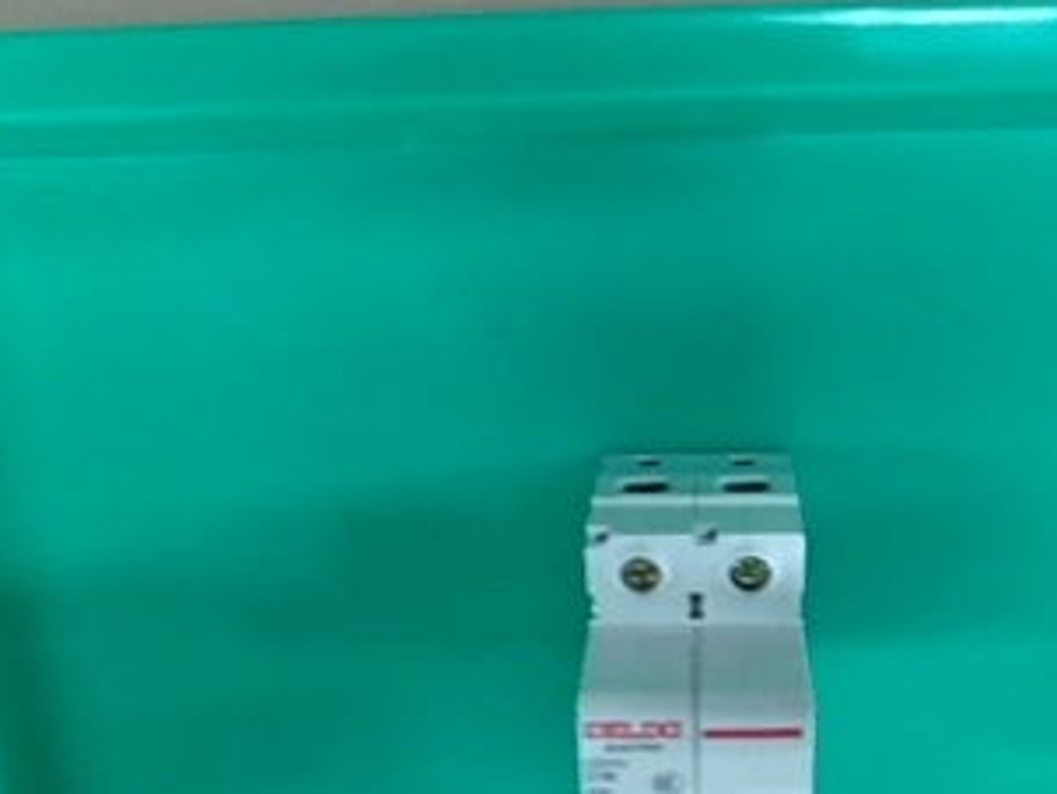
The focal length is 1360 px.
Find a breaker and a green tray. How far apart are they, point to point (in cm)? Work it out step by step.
Breaker: pixel (698, 676), depth ≈ 20.8 cm
Green tray: pixel (162, 386), depth ≈ 25.6 cm
Difference across the image ≈ 11.0 cm
Depth difference = 25.6 - 20.8 = 4.8 cm
Straight-line distance = √(difference across the image² + depth difference²) = √(11.0² + 4.8²) = 12.0 cm
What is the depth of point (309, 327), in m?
0.252
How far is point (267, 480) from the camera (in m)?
0.261
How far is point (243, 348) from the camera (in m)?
0.253
